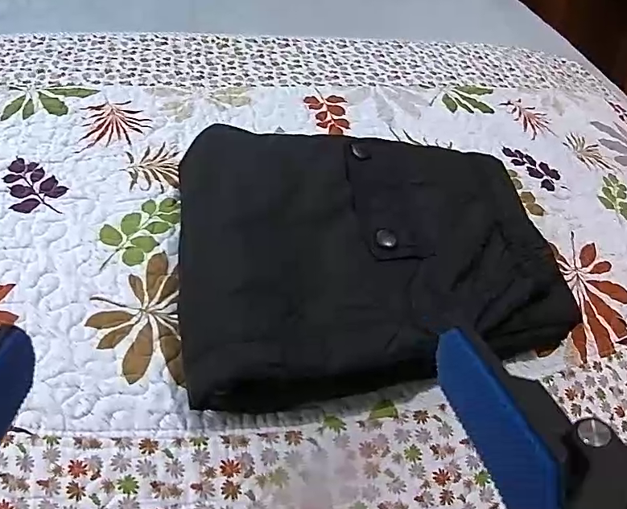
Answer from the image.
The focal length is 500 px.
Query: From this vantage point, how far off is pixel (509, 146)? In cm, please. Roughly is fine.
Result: about 67 centimeters
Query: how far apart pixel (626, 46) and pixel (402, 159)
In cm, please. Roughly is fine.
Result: about 231 centimeters
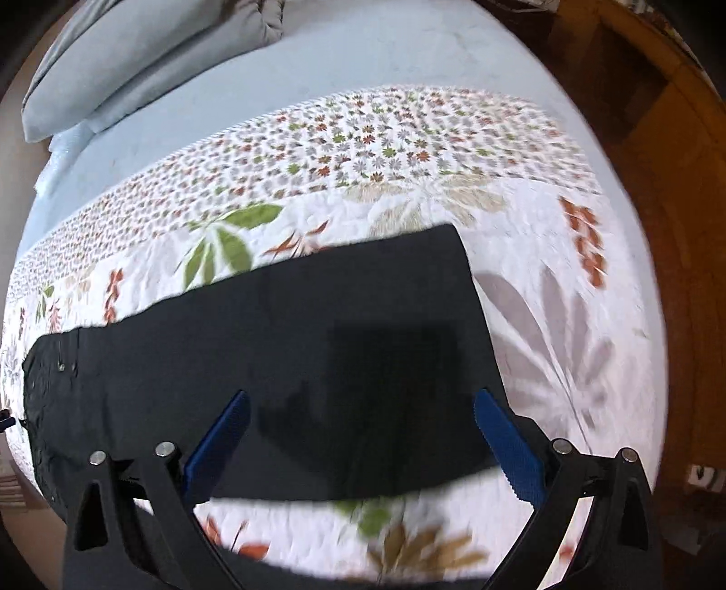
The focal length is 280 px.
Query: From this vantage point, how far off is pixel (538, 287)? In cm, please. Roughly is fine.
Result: about 22 centimeters
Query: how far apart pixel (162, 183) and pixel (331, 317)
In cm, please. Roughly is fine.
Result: about 38 centimeters
